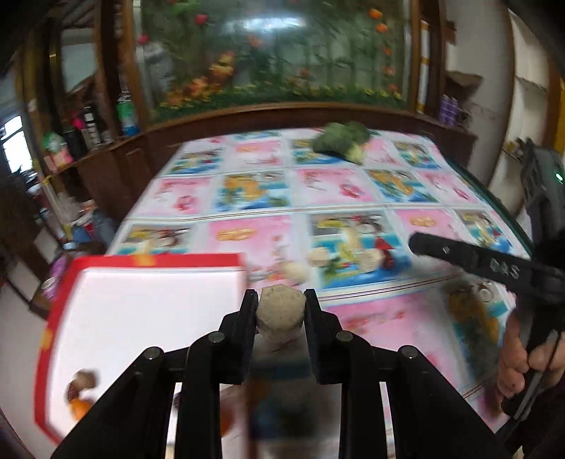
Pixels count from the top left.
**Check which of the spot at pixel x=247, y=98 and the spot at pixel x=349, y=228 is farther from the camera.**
the spot at pixel x=247, y=98

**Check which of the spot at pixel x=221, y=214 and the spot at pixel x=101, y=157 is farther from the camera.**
the spot at pixel x=101, y=157

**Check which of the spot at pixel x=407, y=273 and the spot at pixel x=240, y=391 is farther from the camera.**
the spot at pixel x=407, y=273

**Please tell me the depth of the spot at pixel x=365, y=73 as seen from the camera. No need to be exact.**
101 centimeters

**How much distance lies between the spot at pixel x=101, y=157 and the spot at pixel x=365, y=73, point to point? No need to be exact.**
178 centimeters

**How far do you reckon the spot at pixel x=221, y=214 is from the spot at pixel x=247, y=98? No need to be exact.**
111 centimeters

